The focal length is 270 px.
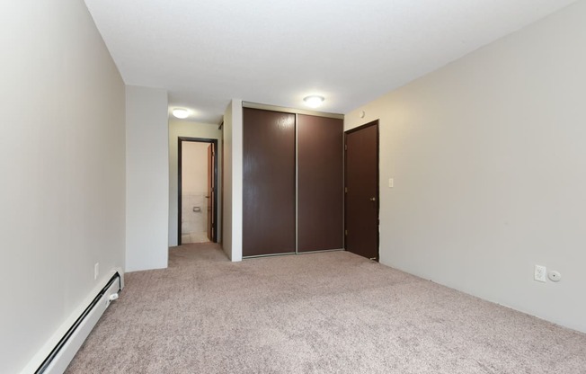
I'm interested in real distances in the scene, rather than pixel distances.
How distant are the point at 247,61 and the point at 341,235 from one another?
323 cm

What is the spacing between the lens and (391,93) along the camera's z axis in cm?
379

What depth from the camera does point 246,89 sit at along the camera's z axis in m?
3.69

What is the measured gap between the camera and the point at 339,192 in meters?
4.83

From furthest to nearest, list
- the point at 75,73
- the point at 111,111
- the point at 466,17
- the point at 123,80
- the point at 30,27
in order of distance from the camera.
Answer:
the point at 123,80 → the point at 111,111 → the point at 466,17 → the point at 75,73 → the point at 30,27

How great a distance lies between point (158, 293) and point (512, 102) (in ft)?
12.4

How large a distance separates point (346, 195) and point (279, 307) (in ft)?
9.07

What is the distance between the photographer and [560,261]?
2086 millimetres

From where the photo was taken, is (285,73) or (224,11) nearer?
(224,11)

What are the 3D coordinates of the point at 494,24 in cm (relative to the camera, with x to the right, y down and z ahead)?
(169, -136, 227)

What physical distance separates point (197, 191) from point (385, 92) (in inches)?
194

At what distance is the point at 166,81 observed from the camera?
3414 millimetres

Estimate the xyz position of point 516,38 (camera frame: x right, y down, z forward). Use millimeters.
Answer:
(1960, -1305, 2373)

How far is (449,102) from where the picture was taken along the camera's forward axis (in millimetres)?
2957

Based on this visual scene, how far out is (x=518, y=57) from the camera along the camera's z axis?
2.36 meters

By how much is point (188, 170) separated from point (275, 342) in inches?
223

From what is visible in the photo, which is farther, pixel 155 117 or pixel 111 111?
pixel 155 117

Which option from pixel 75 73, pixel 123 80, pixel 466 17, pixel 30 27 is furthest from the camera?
pixel 123 80

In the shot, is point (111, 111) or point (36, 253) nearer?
point (36, 253)

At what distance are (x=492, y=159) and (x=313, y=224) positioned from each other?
2.74 meters

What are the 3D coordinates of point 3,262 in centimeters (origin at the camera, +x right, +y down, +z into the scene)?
(-117, 30, 109)

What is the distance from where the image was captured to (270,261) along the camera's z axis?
406 centimetres

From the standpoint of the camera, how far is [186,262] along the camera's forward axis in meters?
4.01
